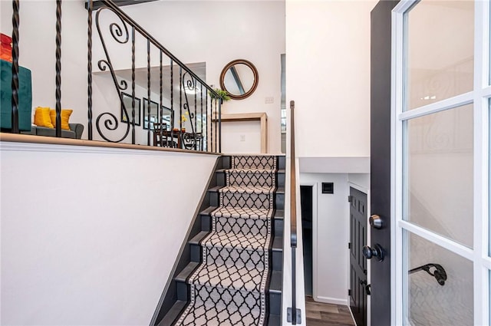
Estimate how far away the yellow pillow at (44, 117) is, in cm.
271.7
